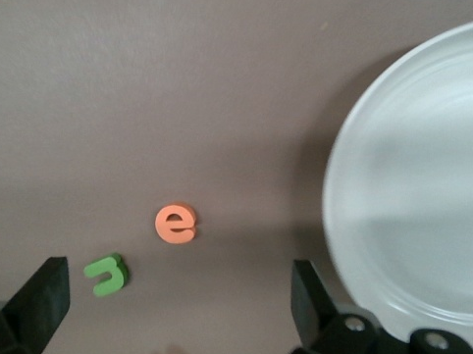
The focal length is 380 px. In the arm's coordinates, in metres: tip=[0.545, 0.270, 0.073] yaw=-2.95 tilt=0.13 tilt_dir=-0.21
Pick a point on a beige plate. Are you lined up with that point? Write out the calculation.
Beige plate: pixel (422, 188)
Spot straight below the gripper: (205, 214)
Error right in the image: about 0.130 m
Error up in the image: about 0.020 m
Image right, in the arm's axes = (cos(yaw), sin(yaw)) = (cos(-2.95), sin(-2.95)) = (-0.982, -0.190)
Image up, in the arm's axes = (-sin(yaw), cos(yaw)) = (0.190, -0.982)
Move = error right * image right + error up * image up = 0.130 * (-0.982, -0.190) + 0.020 * (0.190, -0.982) = (-0.124, -0.044) m
Target = tip + move = (0.545, 0.270) + (-0.124, -0.044) = (0.421, 0.226) m
Length of the move = sqrt((-0.124)^2 + (-0.044)^2) = 0.132 m
Lined up (within 0.02 m)? 0.132 >= 0.02, so no
